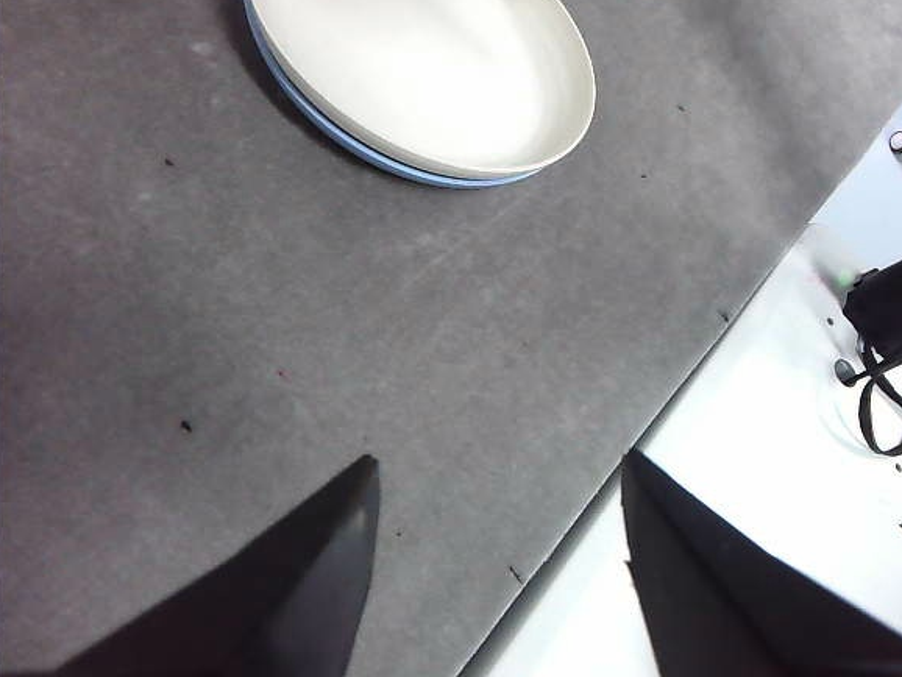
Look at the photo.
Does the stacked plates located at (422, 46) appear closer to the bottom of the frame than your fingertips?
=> no
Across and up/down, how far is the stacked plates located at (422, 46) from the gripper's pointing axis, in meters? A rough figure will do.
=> left by 0.05, then up by 0.07
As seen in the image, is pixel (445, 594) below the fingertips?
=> yes
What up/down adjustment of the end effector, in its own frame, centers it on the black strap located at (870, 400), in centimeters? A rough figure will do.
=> down by 16
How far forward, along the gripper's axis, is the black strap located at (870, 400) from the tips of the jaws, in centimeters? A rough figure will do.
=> 33
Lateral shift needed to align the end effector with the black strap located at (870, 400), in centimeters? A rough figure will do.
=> right by 25
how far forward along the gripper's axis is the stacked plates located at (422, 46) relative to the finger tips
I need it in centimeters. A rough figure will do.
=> 34
